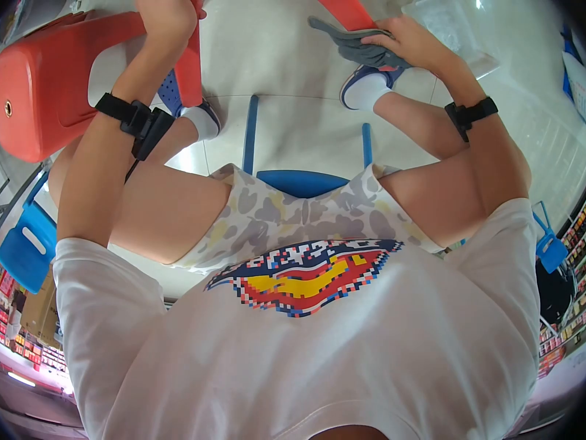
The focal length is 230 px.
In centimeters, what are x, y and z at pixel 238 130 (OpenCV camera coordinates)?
(-17.9, -29.4, 68.7)

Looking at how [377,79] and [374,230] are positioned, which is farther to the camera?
[377,79]

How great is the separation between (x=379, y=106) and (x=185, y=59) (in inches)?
17.97

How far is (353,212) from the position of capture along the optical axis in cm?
37.9

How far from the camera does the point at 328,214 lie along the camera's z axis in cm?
39.0

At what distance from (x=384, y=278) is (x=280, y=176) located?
0.313 m

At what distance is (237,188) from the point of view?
0.378 metres

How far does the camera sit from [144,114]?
0.186 m

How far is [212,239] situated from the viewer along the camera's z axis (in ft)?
1.097

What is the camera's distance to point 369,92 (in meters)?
0.565

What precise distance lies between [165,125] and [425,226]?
0.427 meters

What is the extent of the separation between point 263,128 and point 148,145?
1.650 feet

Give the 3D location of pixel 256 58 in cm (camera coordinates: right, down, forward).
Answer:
(-10.1, -47.0, 52.6)

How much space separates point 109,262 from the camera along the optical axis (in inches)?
7.23

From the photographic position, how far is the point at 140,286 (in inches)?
8.20

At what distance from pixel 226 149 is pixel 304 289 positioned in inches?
25.66

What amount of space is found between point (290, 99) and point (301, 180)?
1.107 feet

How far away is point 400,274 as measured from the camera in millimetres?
205

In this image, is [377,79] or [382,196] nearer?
[382,196]

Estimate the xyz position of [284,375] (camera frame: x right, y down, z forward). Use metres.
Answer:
(-0.005, 0.128, 0.153)
